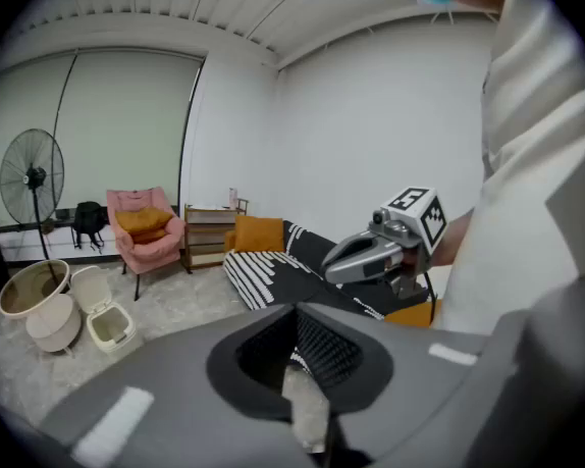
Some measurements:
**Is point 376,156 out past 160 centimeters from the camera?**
No

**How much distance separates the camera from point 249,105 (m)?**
The camera is 1.603 meters from point 249,105.

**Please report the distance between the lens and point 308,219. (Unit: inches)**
Roughly 59.4 inches.

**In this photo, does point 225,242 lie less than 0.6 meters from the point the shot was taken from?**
No

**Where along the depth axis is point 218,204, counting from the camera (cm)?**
That's 180.2 centimeters.

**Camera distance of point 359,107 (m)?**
I'd say 1.035 meters.

